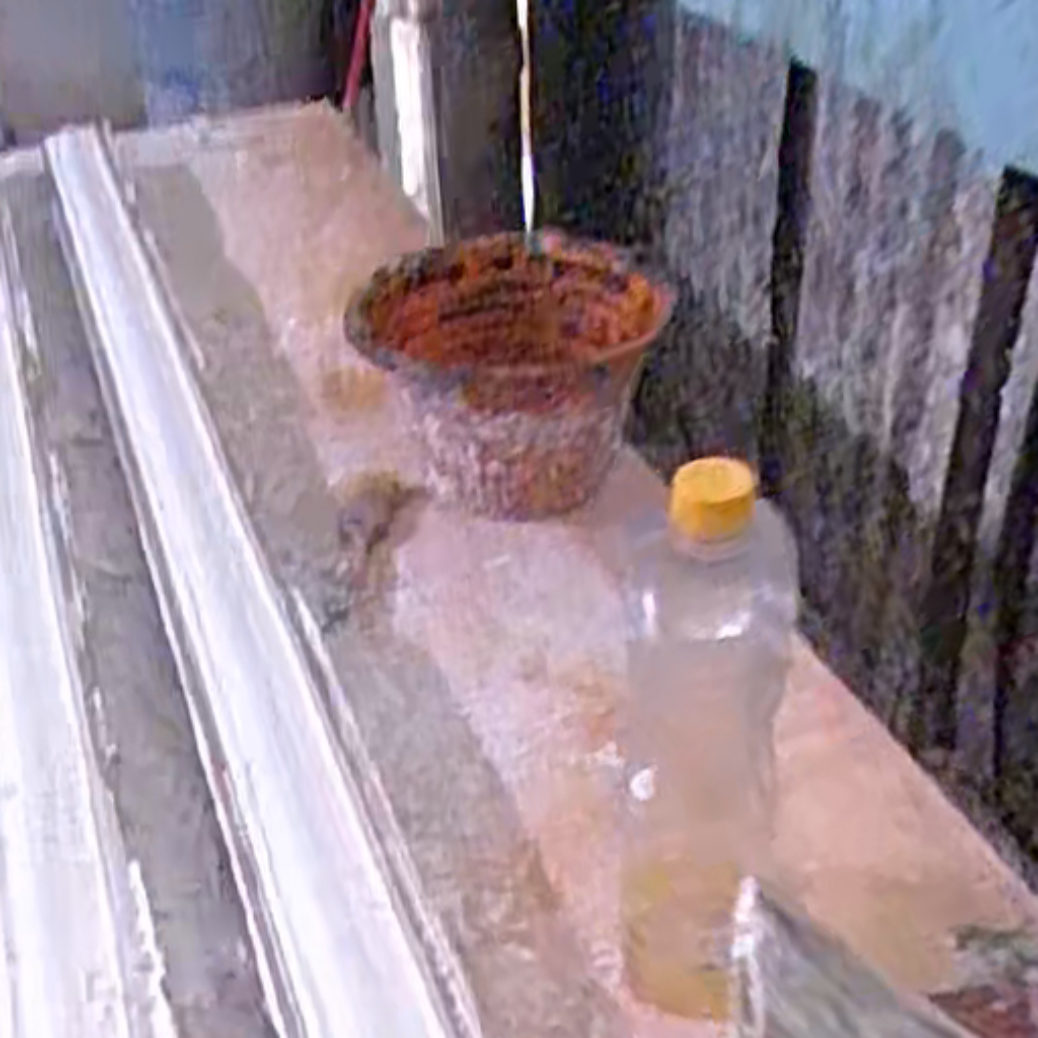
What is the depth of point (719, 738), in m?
0.674
